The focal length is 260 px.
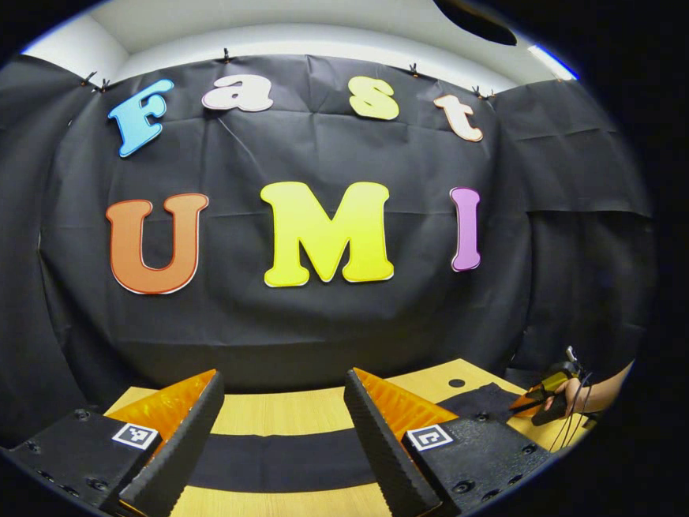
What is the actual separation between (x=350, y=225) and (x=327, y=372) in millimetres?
464

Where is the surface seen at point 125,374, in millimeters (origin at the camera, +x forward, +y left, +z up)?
(451, 622, -386)

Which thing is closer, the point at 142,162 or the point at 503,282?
the point at 142,162

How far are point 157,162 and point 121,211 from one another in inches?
7.37

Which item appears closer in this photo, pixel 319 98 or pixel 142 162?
pixel 142 162

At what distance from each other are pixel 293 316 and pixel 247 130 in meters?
0.586

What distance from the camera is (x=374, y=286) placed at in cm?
68.9

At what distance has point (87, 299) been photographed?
425mm

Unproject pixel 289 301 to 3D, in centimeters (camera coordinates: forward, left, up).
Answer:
(60.9, 13.6, -12.3)

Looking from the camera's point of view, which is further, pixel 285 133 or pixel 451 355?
pixel 451 355

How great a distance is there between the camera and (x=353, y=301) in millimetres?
667

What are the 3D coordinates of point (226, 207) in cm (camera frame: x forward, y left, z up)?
(56.8, 28.8, 14.8)

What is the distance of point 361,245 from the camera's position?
2.198 feet

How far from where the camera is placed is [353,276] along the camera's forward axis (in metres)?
0.661

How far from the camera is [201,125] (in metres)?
0.545

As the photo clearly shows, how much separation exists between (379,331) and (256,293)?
1.198ft

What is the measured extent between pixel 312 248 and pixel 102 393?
2.890 feet

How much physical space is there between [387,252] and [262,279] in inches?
13.73

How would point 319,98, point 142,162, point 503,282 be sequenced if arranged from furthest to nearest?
point 503,282 → point 319,98 → point 142,162

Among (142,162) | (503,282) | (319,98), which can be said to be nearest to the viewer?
(142,162)

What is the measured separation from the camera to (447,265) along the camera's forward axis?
744 mm

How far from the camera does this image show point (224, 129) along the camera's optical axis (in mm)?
558

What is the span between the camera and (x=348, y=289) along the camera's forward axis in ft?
2.171
